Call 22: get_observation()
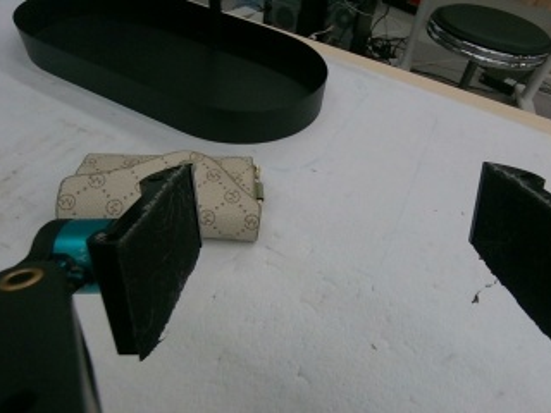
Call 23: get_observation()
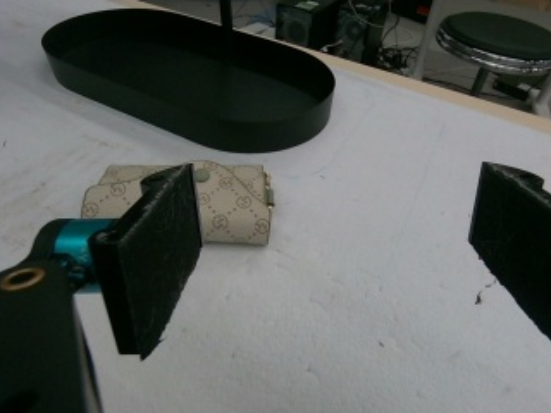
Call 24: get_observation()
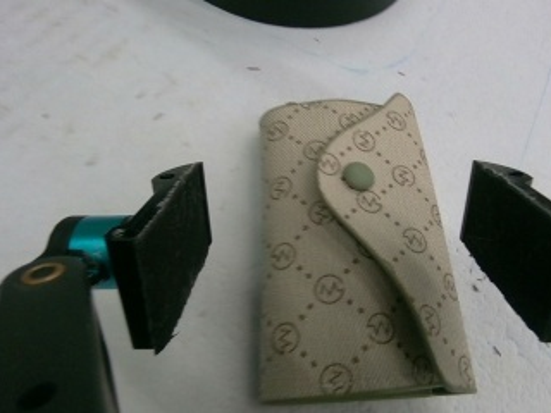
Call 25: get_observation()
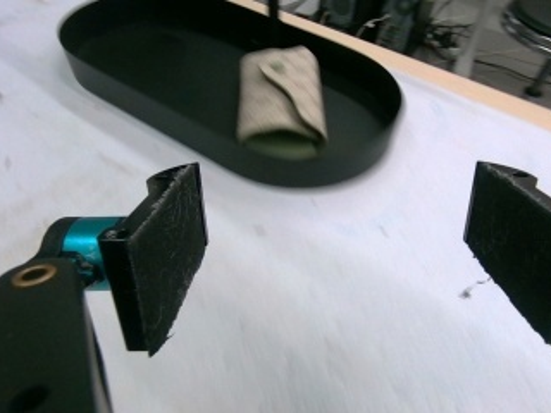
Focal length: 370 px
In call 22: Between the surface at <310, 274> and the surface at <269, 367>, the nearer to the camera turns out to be the surface at <269, 367>.
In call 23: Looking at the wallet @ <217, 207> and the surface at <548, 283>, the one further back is the wallet @ <217, 207>.
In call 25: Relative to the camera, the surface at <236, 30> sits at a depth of 0.367 meters.
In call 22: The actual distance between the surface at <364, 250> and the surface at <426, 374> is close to 0.078 meters.
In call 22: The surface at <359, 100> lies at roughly 0.356 meters from the camera.
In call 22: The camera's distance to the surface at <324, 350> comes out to 0.184 meters.
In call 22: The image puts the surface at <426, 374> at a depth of 0.178 meters.
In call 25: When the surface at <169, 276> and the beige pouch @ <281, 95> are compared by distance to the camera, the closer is the surface at <169, 276>.
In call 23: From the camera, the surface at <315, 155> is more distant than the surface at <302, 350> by 0.118 meters.
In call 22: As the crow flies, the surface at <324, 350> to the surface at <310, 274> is 0.045 meters.
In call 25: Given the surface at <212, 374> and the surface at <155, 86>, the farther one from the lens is the surface at <155, 86>.
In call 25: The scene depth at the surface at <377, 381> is 0.171 meters.
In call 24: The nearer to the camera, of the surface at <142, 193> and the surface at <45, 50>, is the surface at <142, 193>.
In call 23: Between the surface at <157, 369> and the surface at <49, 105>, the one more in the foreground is the surface at <157, 369>.
